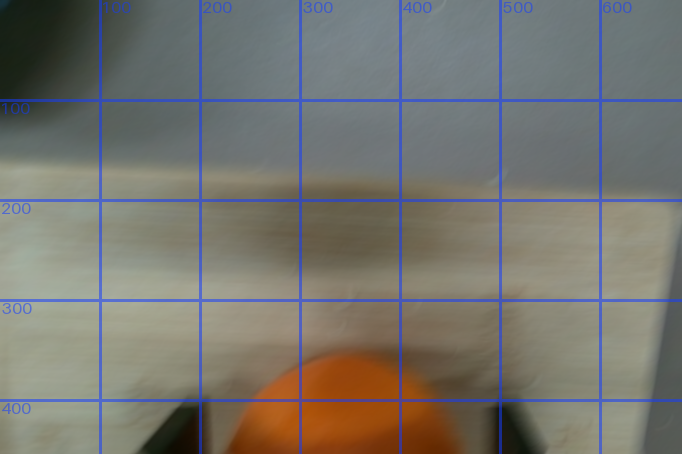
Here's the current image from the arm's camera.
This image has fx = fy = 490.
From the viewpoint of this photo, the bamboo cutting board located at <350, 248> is 6 in away.
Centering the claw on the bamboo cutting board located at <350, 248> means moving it 0 in to the right and 2 in up.
